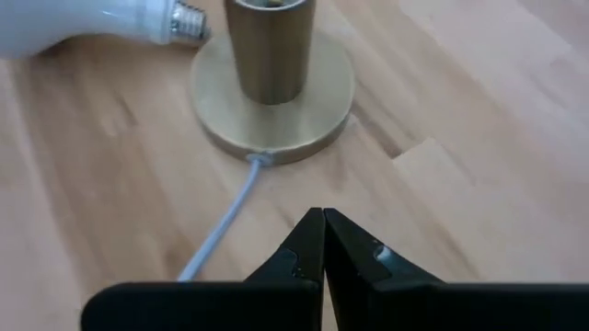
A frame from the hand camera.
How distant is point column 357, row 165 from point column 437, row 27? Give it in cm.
13.2 cm
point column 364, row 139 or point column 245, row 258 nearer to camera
Point column 245, row 258
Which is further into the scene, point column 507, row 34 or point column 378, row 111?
Point column 507, row 34
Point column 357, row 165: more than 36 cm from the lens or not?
Nope
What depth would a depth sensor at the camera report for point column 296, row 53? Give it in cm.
13.9 cm
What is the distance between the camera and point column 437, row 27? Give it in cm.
21.7 cm
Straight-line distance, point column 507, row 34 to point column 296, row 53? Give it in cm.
17.9 cm
